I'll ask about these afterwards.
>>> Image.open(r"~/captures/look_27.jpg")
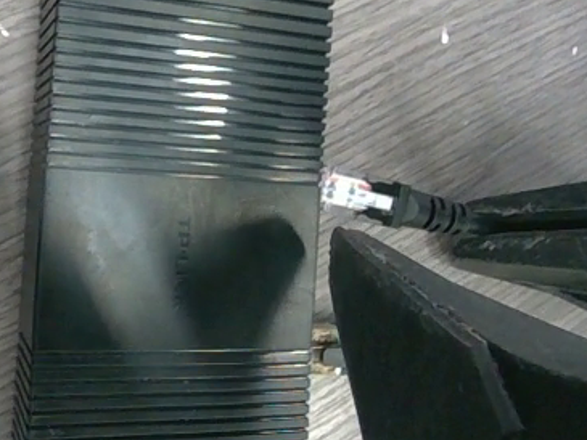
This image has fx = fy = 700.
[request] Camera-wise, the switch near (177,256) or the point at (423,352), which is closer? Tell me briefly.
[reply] Going with the point at (423,352).
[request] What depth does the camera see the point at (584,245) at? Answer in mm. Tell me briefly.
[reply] Somewhere near 178 mm.
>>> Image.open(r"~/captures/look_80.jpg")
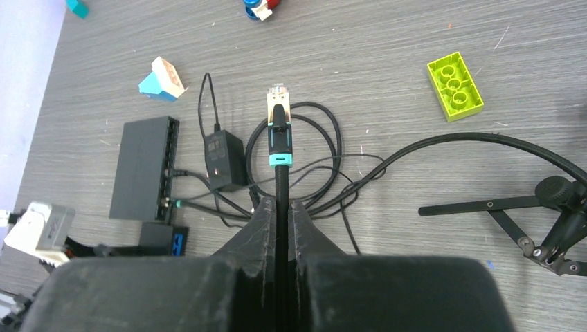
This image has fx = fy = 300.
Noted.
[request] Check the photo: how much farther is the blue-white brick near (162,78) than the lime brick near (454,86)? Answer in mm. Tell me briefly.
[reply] Looks like 158 mm.
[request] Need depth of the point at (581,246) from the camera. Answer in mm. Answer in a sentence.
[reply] It's roughly 251 mm from the lens.
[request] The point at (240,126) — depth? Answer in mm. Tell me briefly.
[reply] Somewhere near 425 mm.
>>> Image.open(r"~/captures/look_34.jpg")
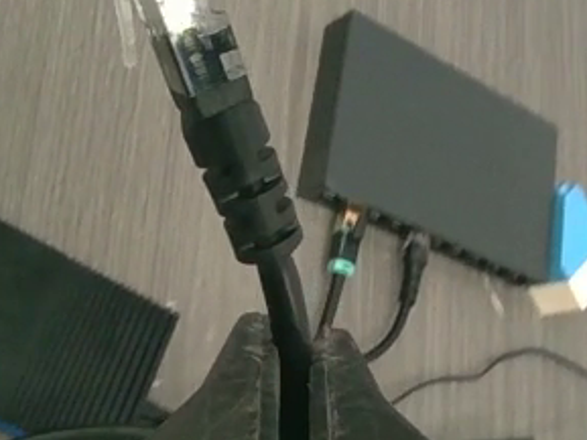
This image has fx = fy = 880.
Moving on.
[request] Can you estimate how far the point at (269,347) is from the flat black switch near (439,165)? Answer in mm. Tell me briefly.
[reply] Roughly 348 mm.
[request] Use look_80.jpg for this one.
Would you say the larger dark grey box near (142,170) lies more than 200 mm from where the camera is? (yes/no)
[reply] yes
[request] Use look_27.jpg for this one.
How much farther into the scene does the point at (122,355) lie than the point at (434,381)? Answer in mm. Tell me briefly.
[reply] About 44 mm further away.
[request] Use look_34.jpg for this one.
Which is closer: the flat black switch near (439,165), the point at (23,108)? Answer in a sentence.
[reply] The point at (23,108) is closest.
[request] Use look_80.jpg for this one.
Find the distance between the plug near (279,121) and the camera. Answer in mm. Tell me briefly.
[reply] 144 mm from the camera.
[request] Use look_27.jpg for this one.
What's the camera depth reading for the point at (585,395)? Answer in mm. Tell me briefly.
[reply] 70 mm from the camera.
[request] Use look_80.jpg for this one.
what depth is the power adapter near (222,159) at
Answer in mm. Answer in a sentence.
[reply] It's roughly 368 mm from the lens.
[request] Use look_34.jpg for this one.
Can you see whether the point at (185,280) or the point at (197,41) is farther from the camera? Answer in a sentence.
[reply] My answer is the point at (185,280).
